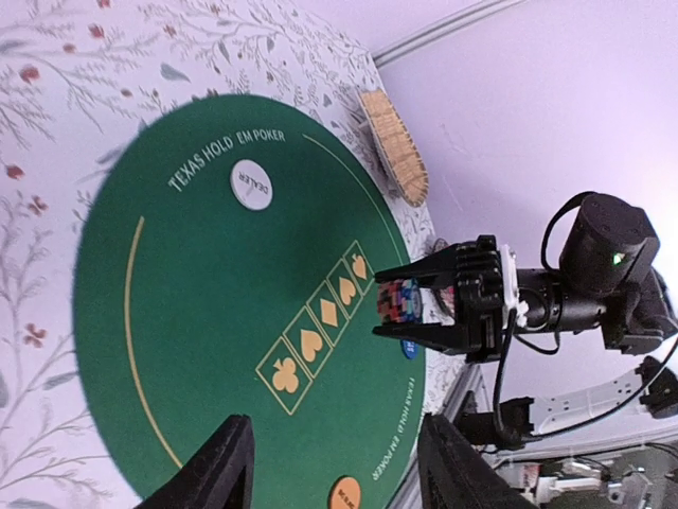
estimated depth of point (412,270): 0.286 metres.
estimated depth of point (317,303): 0.351 metres.
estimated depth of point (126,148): 0.221 metres.
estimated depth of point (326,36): 0.551 metres.
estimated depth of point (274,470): 0.251 metres.
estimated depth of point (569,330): 0.265 metres.
